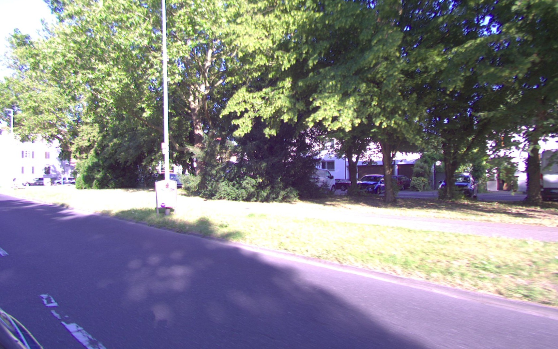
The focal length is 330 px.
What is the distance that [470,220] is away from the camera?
985cm

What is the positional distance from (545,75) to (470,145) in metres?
5.60

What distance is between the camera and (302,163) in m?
17.8

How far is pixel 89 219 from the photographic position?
11.6 m

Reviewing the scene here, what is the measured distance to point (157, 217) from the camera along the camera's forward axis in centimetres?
1083

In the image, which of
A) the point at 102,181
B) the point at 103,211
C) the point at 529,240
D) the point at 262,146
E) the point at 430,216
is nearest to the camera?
the point at 529,240

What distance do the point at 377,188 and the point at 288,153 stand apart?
6.71 metres

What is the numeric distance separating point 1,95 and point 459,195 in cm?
4166

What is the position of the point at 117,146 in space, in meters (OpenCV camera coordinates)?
(-16.03, -2.69, 32.23)

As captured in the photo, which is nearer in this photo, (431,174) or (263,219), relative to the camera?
(263,219)

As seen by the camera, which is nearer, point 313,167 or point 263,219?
point 263,219

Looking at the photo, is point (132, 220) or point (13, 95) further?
point (13, 95)

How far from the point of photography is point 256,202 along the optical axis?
57.2 ft

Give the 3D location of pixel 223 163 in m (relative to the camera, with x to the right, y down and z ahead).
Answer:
(-3.42, -0.68, 20.08)

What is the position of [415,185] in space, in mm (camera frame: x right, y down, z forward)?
(12675, 983, 30399)

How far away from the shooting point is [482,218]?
1020cm

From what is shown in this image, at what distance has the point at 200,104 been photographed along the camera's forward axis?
24.3 meters

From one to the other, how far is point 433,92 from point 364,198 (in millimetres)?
6513

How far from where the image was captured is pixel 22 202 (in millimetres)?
21005

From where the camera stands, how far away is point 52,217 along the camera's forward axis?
12.3 meters

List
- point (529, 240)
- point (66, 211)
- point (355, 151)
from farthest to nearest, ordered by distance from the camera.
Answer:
point (355, 151) > point (66, 211) > point (529, 240)

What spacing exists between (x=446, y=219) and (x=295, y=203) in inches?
308

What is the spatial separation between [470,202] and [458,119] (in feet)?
12.5
